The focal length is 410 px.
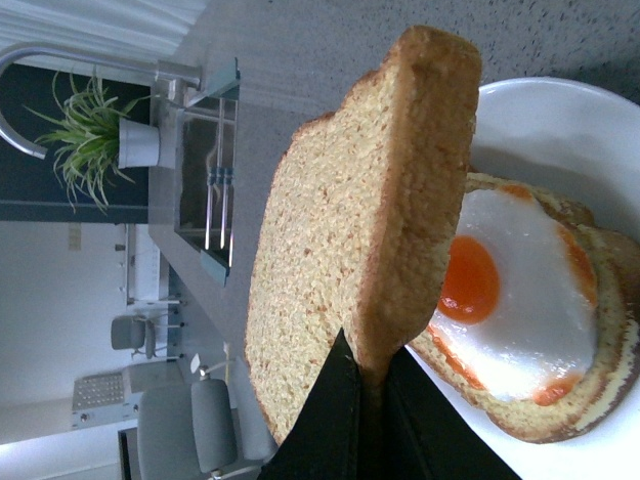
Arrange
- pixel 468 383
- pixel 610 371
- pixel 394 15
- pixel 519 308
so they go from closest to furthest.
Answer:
pixel 610 371 → pixel 519 308 → pixel 468 383 → pixel 394 15

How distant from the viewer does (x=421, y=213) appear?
3.09 inches

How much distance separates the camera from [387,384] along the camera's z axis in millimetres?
76

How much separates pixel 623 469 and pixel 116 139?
145.2 centimetres

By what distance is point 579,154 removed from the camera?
0.158 metres

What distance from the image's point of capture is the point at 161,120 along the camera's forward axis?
134.5cm

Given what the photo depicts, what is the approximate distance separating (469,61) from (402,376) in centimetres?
6.2

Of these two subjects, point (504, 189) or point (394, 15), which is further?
point (394, 15)

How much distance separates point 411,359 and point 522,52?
0.188m

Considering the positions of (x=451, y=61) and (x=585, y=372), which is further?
(x=585, y=372)

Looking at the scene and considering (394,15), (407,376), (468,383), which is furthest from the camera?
(394,15)

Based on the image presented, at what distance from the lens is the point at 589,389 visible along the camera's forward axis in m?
0.138

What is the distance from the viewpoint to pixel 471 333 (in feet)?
0.564

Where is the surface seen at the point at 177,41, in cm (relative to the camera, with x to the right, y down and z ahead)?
(-37.7, -52.7, 107.8)

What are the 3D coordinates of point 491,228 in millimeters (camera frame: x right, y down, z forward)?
(70, -5, 167)

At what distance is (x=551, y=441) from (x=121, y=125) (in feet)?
4.596

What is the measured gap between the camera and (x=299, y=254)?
0.142 meters

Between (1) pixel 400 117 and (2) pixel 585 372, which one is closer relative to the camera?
(1) pixel 400 117

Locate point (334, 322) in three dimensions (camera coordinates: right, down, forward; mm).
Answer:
(4, 21, 105)

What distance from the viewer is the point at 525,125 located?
6.83 inches

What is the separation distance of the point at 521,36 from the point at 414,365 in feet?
0.640

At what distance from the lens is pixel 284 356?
5.56 inches
